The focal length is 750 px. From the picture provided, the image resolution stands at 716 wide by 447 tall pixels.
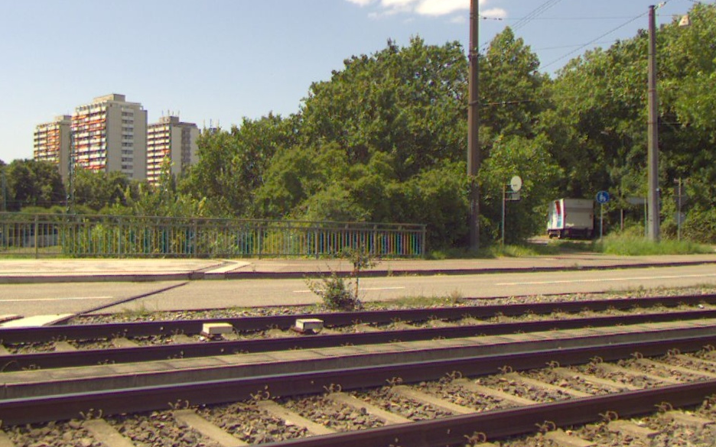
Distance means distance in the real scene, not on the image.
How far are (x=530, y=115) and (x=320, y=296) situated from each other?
115 ft

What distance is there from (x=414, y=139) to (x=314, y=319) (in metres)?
30.0

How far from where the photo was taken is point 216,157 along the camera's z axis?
33642 mm

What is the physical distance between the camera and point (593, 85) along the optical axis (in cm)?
6535

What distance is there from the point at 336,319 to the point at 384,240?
18396mm

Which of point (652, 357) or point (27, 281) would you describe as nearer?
point (652, 357)

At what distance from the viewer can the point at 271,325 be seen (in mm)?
8984

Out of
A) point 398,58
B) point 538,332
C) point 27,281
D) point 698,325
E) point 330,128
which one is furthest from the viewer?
point 398,58

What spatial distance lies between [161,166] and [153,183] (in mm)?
615

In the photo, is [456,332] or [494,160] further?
[494,160]

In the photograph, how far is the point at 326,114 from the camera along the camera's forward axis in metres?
31.6

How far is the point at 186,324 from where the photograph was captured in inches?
341

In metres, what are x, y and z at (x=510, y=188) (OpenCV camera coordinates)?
(6.07, -1.40, 32.19)

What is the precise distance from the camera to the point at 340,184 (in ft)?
88.7

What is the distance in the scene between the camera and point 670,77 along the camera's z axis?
6011cm

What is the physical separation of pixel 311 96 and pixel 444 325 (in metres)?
23.2

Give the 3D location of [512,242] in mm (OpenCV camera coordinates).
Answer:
(6212, 748, 32436)

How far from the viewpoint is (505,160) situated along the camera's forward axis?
3430 centimetres

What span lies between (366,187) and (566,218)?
48.1m

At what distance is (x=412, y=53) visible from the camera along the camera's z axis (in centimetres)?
4145

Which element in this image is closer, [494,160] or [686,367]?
[686,367]

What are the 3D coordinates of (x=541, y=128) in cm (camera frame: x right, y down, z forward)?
(992, -507, 4379)

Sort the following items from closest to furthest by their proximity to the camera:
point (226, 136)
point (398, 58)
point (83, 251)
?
point (83, 251) → point (226, 136) → point (398, 58)
